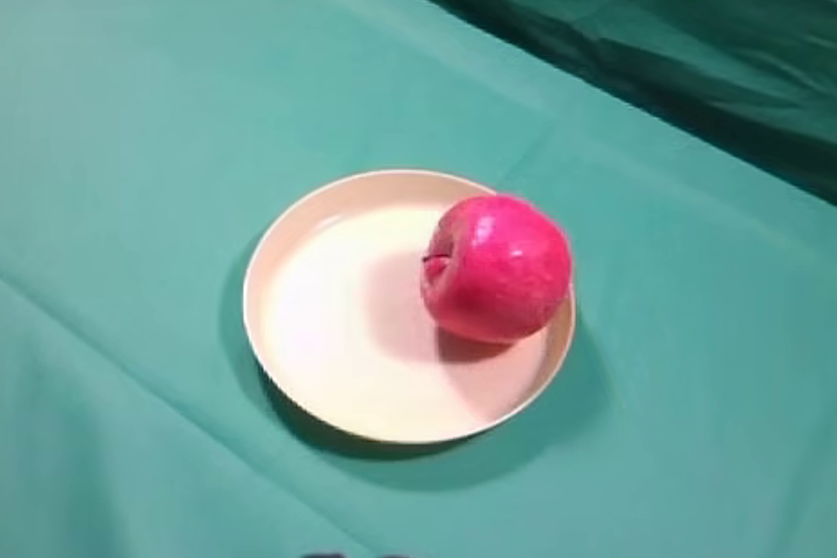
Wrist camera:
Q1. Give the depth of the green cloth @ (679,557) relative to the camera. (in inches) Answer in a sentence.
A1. The z-distance from the camera to the green cloth @ (679,557) is 17.5 inches.

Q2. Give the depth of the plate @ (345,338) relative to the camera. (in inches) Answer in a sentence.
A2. The z-distance from the camera to the plate @ (345,338) is 19.9 inches.

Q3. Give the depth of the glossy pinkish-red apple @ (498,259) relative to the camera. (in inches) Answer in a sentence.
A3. The z-distance from the camera to the glossy pinkish-red apple @ (498,259) is 17.5 inches.

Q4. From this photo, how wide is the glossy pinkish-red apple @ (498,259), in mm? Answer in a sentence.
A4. For the glossy pinkish-red apple @ (498,259), the width is 75 millimetres.

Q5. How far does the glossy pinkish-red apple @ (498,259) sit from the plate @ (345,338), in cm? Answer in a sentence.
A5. The real-world distance between the plate @ (345,338) and the glossy pinkish-red apple @ (498,259) is approximately 10.5 centimetres.

